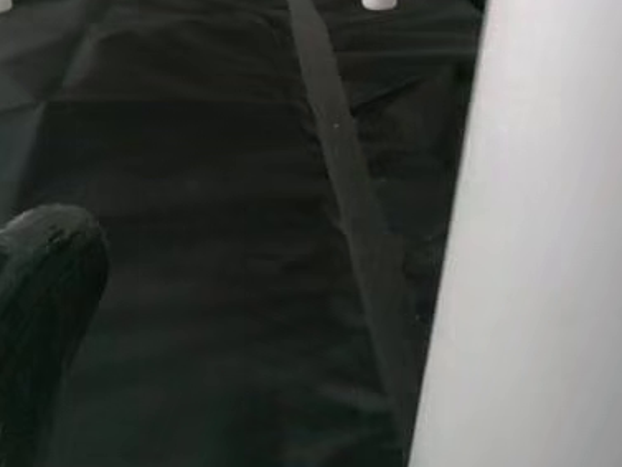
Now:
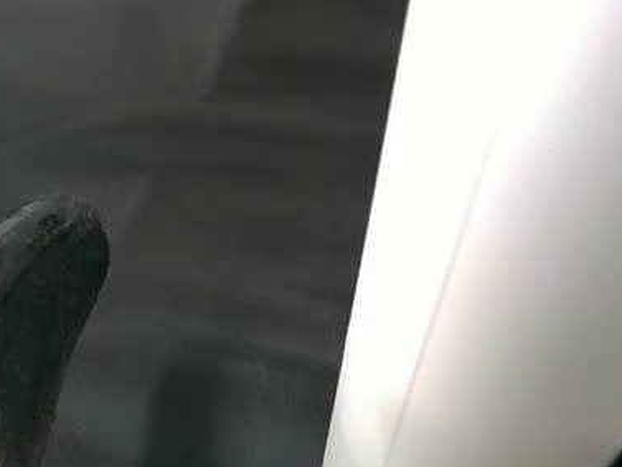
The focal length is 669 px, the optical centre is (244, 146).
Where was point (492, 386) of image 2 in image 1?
out of view
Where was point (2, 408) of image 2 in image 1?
on the gripper
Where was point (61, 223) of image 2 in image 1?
on the gripper
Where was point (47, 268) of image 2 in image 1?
on the gripper
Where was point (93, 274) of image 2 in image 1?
on the gripper
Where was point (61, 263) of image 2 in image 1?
on the gripper
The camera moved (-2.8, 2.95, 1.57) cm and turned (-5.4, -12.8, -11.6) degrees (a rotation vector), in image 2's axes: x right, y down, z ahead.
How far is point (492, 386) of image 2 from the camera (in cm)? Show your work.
Same point in image 1: out of view, so can't triangulate
Depth ~ 6.1 cm
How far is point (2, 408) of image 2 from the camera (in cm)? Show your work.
Same point in image 1: it moves with the camera, so can't triangulate
Depth ~ 6.9 cm
